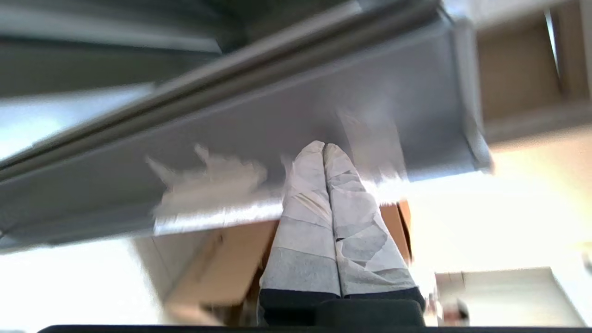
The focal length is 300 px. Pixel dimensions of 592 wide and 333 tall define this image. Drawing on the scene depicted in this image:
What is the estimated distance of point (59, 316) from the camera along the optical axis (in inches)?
40.42

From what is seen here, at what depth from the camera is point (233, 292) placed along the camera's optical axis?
1.20 metres

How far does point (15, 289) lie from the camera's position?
95.3cm

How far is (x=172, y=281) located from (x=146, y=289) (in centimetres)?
13.2

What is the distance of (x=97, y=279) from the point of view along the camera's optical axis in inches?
45.65

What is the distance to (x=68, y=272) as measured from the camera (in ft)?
3.58

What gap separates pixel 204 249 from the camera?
1551 millimetres

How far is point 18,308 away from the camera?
955 mm

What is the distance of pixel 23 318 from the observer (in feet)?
3.16

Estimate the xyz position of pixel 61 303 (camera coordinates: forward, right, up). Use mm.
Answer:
(1052, -792, -459)

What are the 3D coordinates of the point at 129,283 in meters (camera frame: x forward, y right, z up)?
(1.257, -0.671, -0.468)

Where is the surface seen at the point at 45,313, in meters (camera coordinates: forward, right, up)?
(1.008, -0.810, -0.472)

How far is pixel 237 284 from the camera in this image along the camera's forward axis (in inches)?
48.20
